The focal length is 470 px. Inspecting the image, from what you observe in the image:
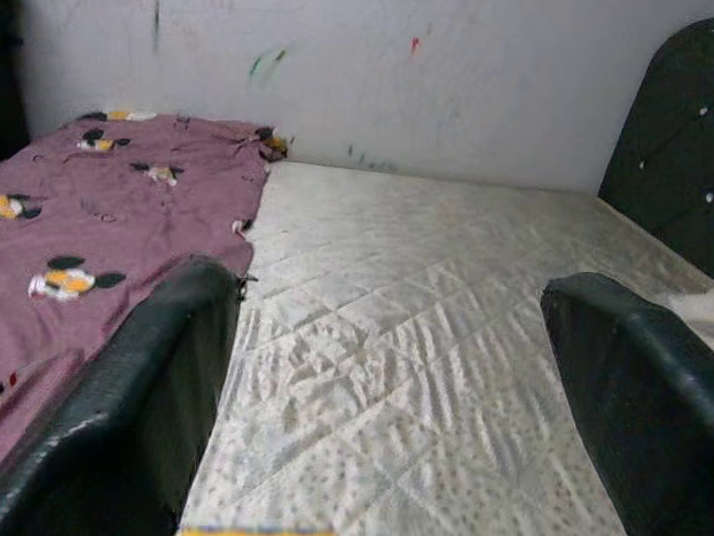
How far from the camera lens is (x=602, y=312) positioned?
0.263 feet

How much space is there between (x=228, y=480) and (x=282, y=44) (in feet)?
3.74

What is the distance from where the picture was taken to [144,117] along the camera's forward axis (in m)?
1.29

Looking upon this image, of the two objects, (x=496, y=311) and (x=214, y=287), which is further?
(x=496, y=311)

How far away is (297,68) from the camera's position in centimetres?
130.0

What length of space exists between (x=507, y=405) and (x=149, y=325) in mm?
639

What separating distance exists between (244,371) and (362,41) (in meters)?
1.01

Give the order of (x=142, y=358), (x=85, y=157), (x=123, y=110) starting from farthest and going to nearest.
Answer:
1. (x=123, y=110)
2. (x=85, y=157)
3. (x=142, y=358)

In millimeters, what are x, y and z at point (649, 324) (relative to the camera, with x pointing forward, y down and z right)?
(73, 9, 45)

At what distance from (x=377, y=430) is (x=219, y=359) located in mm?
517

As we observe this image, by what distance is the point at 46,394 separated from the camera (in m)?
0.45

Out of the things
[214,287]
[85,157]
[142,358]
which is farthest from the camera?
[85,157]

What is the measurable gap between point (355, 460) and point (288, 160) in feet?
3.45

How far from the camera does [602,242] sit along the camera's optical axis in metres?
1.19

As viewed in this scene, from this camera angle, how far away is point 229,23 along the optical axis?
1238mm

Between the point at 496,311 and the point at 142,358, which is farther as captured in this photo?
the point at 496,311

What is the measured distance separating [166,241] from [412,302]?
45.6 centimetres

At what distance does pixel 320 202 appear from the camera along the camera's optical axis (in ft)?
3.79

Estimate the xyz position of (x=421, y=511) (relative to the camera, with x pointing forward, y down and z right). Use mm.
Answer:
(485, 252, 66)

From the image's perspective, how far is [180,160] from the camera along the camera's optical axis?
1.18 metres

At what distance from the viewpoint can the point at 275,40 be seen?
1264mm

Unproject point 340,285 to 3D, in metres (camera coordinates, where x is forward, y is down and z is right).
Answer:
(0.842, 0.032, -0.029)

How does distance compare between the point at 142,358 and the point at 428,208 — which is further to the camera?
the point at 428,208
